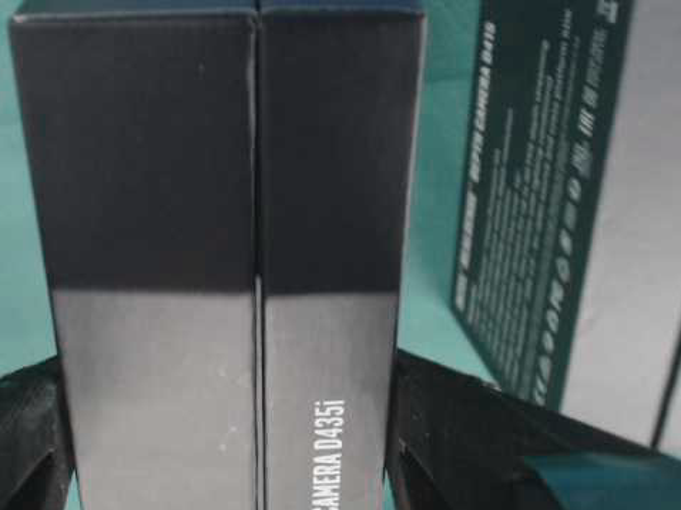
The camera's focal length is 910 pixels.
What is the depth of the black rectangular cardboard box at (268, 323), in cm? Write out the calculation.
Real size ≈ 5.3 cm
Edges: (54, 323), (396, 323)
Size in pixels = 396 - 54 = 342 px
Distance from the camera = focal length × real size / size in pixels = 910 × 5.3 / 342 = 14.1 cm
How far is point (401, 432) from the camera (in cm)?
15.4
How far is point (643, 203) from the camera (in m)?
0.234
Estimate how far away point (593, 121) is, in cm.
22.9
